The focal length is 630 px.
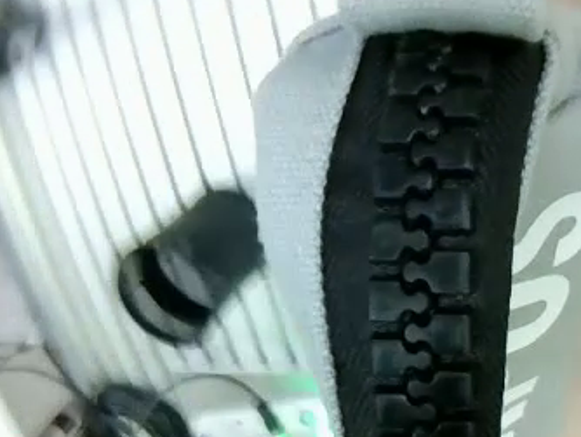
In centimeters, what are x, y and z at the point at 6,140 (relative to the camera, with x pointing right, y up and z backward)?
(-27.6, 8.2, -57.2)

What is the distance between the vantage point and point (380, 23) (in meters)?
0.083

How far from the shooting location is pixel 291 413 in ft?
1.742

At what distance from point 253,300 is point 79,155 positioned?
0.202 meters

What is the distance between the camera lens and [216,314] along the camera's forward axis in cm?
44.9

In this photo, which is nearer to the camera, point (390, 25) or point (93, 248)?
point (390, 25)

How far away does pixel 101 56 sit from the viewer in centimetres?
49.3

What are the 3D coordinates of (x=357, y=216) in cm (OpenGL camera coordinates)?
(0.8, 0.0, -8.0)

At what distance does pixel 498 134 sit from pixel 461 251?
0.016m

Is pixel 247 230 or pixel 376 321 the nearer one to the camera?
pixel 376 321

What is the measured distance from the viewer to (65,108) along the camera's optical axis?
1.735 ft

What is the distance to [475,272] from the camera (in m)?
0.077

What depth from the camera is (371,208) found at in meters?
0.079

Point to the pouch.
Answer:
(571,242)

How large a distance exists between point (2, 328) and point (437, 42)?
0.661 metres

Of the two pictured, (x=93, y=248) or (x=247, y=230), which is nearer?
(x=247, y=230)

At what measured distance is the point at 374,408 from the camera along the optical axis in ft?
0.278

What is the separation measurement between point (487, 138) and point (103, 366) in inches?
25.17
